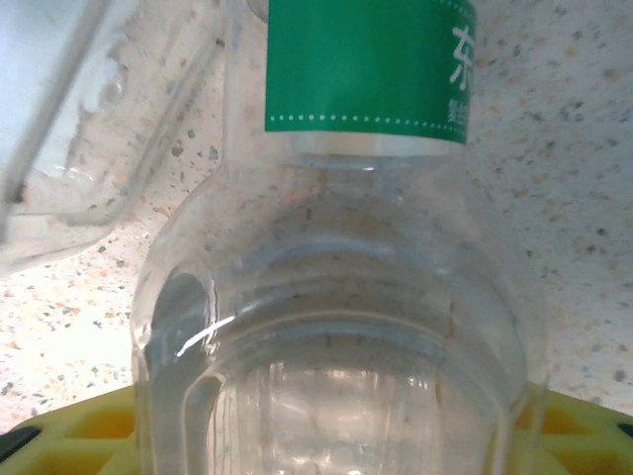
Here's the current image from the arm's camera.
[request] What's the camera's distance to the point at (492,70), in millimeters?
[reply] 102 mm
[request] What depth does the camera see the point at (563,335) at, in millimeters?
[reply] 111 mm
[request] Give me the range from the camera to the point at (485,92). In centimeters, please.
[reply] 10.2 cm
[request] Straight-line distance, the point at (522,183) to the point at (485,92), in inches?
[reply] 1.1 in
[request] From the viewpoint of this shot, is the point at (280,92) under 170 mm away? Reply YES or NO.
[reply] YES
